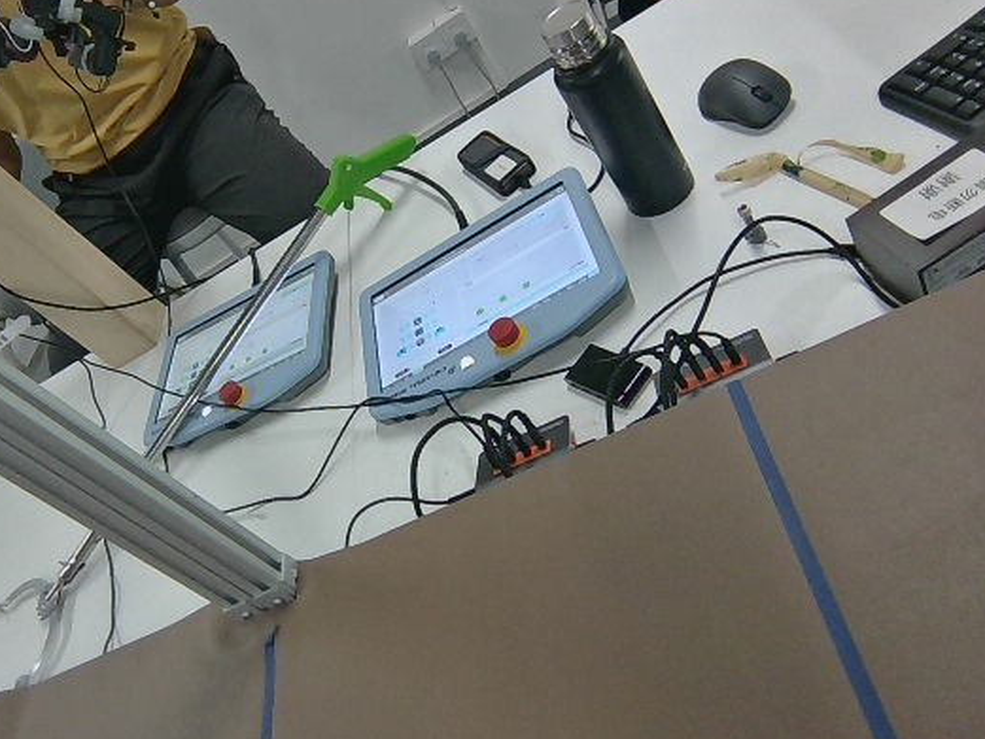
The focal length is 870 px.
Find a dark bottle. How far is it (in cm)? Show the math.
Position in the image: (600, 85)
Opposite edges: (580, 126), (647, 91)
Size in pixels = sqrt((647 - 580)^2 + (126 - 91)^2) = 76 px
Real size: about 6.7 cm
Distance from the camera = focal length * real size / size in pixels = 870 * 6.7 / 76 = 76.7 cm
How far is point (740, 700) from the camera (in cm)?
47.3
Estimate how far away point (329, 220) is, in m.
1.275
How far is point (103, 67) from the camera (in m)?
1.166
